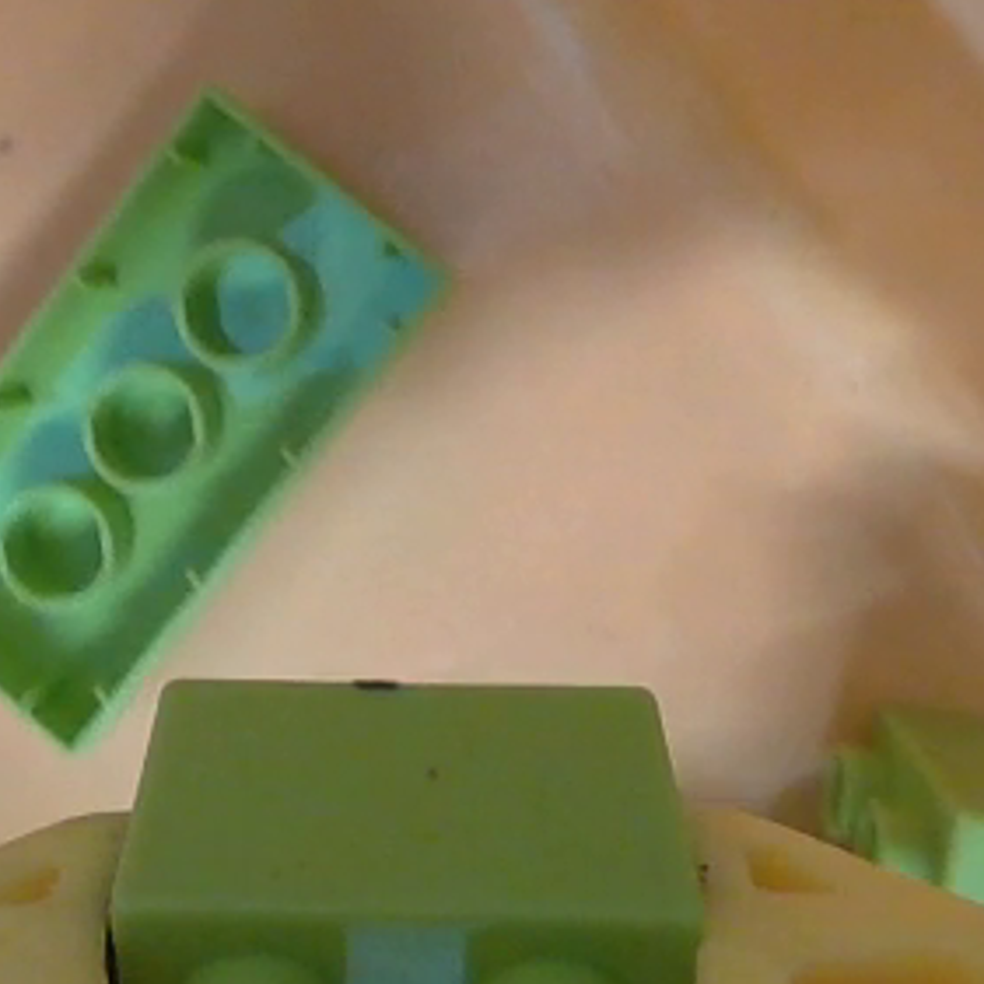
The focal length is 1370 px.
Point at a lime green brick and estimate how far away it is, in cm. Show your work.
Location: (411, 908)
Endpoints: (113, 945), (698, 945)
Apparent size = 698 - 113 = 585 px
True size ~ 3.0 cm
Distance from the camera = focal length * true size / apparent size = 1370 * 3.0 / 585 = 7.0 cm
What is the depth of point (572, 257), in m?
0.143
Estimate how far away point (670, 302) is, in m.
0.141
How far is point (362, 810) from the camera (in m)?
0.073
